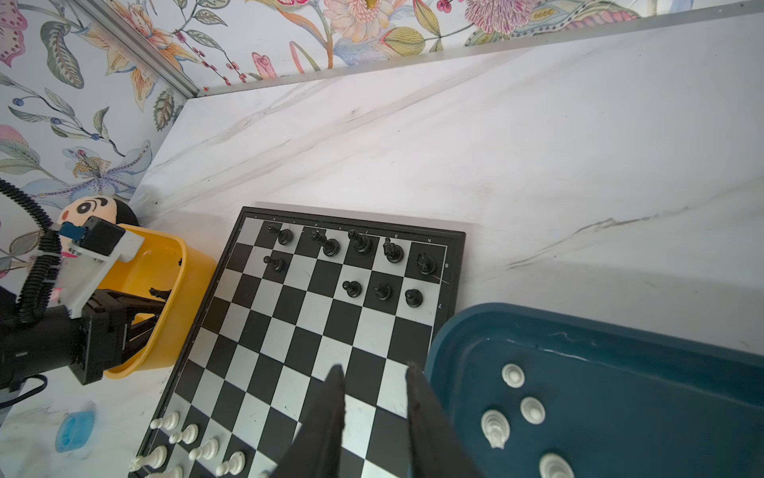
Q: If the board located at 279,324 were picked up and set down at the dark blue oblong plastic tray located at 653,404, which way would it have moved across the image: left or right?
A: right
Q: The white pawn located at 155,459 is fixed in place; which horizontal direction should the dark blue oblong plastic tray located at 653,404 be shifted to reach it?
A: left
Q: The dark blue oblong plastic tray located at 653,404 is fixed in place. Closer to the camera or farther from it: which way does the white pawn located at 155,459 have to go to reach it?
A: closer
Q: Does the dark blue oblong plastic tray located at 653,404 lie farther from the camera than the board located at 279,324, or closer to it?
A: closer
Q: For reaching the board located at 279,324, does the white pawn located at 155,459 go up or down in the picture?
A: up
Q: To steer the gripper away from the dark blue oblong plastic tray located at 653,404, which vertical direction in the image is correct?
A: up
